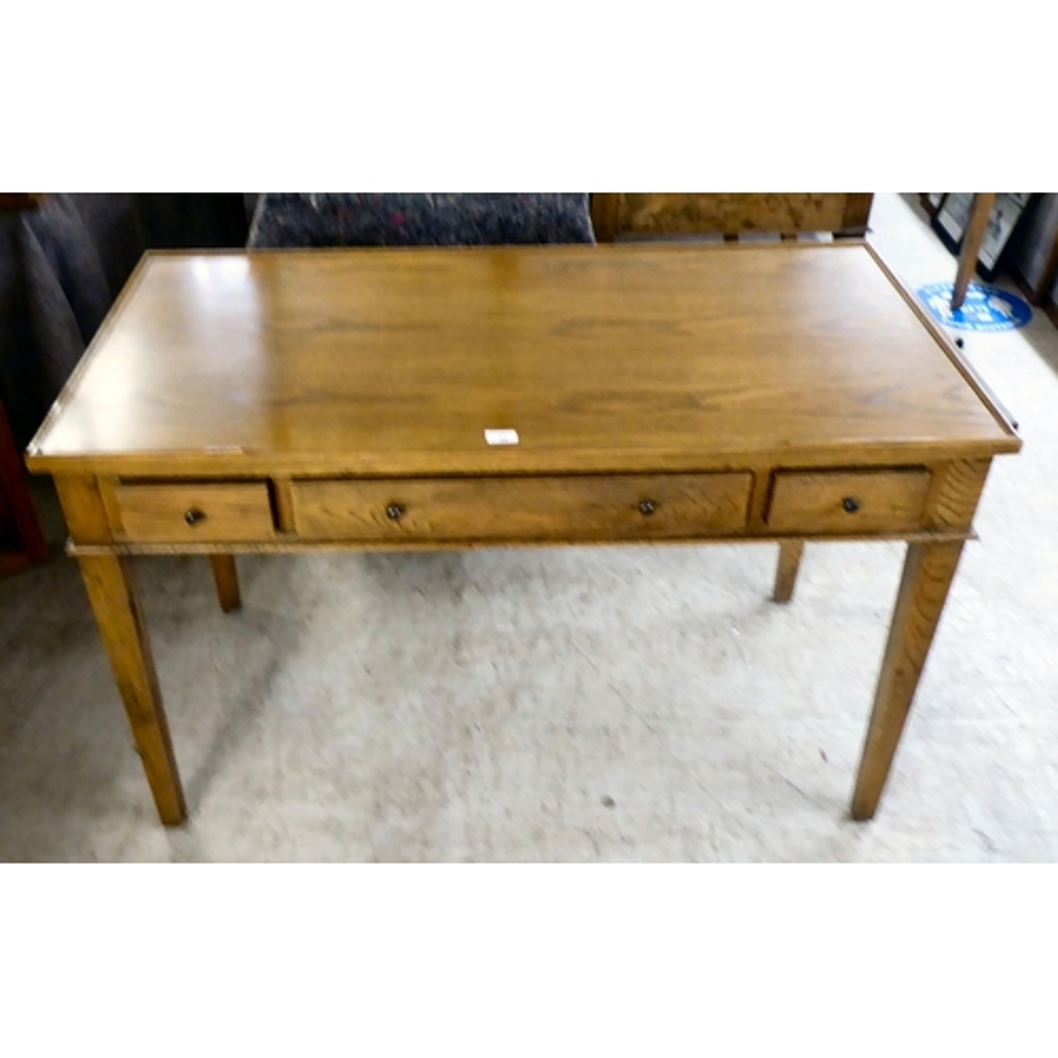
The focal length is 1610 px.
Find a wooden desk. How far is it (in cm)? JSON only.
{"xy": [536, 362], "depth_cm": 208.1}
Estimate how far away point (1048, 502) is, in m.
2.98
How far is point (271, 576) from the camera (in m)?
2.77
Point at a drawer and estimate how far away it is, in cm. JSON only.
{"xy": [525, 508], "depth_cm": 196.7}
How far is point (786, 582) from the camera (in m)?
2.69
